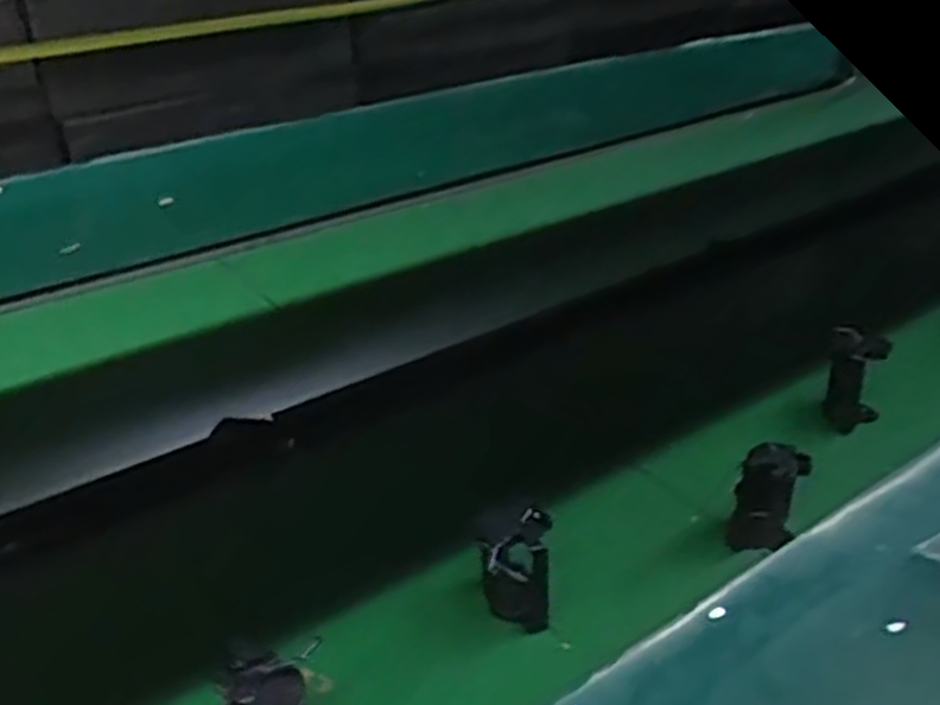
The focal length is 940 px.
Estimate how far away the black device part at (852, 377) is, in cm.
76.6
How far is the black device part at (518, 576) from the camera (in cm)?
57.3
